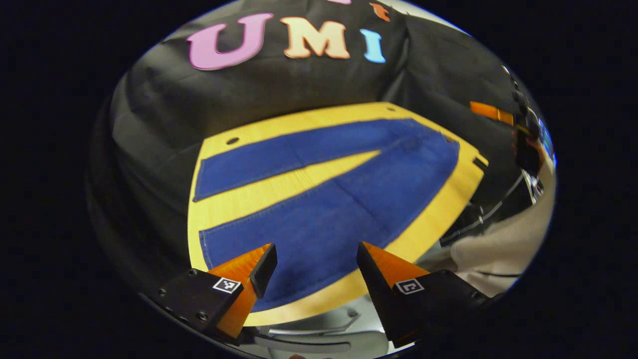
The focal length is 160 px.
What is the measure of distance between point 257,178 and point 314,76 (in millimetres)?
560

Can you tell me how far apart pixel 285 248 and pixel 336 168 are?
0.684 ft

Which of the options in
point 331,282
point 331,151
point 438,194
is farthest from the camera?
point 331,151

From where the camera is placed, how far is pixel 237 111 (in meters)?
0.535

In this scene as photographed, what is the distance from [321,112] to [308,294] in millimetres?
701

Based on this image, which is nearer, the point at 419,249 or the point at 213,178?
the point at 419,249

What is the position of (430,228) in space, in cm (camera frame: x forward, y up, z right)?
(20.4, -8.4, 18.2)

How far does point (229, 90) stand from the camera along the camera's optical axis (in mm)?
452

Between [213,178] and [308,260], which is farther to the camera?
[213,178]

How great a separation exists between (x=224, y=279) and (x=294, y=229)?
169mm

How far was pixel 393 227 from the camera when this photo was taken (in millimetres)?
217

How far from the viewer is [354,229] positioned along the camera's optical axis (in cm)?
22.2

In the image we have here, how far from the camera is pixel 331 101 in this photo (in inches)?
25.87

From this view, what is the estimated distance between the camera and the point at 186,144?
1.663 ft

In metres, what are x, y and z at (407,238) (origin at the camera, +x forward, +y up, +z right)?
(0.200, -0.095, 0.133)

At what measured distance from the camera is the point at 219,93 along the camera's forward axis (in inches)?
17.45

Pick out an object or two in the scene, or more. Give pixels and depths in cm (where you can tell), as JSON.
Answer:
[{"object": "sleeve", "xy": [509, 245]}, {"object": "worktop", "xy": [234, 199], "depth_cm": 27.4}, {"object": "jeans", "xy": [339, 209], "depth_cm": 25.2}]

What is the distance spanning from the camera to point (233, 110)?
524mm
